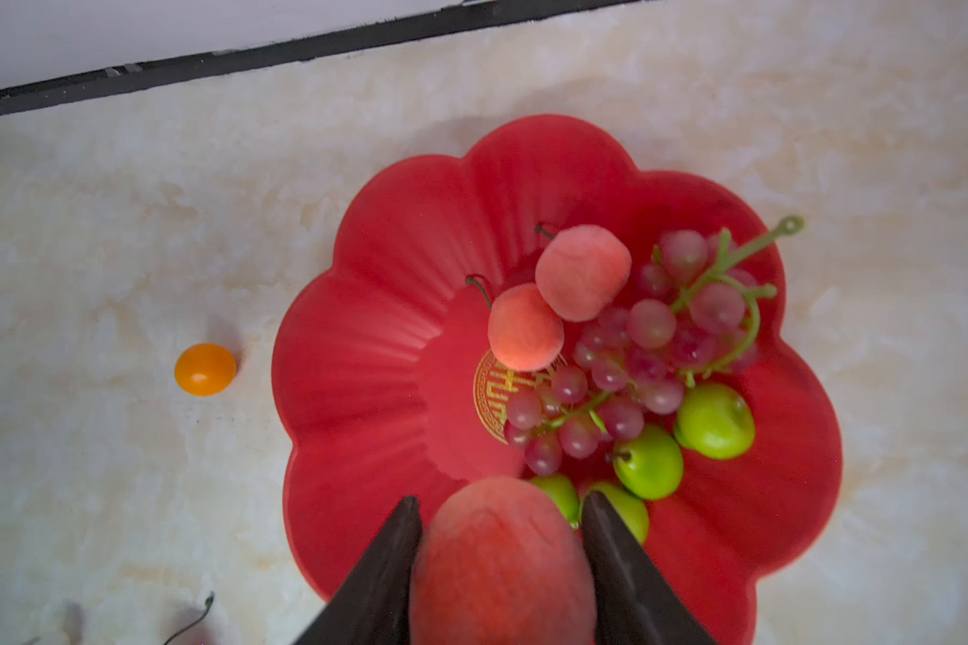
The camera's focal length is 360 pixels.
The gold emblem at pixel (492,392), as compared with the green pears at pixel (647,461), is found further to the left in the image.
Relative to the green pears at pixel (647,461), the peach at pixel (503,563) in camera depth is closer.
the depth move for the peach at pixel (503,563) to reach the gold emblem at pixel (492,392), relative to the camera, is farther
